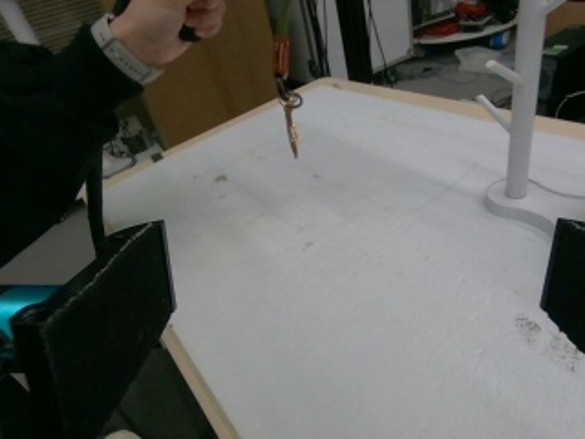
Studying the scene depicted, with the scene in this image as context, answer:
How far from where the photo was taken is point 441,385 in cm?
27.6

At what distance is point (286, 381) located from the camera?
1.019 feet

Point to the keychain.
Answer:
(291, 128)

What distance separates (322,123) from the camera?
2.293ft

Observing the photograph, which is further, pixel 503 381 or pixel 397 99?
pixel 397 99

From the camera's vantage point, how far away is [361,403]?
0.280m

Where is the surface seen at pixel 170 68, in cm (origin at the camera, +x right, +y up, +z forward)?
(-58.7, 73.3, 195.8)

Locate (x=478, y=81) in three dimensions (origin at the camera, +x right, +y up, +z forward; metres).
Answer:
(1.106, 0.822, 2.297)

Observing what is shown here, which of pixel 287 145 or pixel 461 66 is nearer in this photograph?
pixel 287 145

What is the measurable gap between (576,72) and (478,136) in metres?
1.413

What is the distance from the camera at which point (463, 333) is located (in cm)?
30.3

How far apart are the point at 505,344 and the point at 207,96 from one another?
203.8 cm

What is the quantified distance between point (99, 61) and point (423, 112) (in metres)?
0.468

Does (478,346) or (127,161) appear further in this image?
(127,161)

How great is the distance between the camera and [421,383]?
280 mm

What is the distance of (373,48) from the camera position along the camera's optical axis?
242.0cm

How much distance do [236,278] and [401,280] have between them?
0.170 meters

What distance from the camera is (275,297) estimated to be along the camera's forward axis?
0.387 m
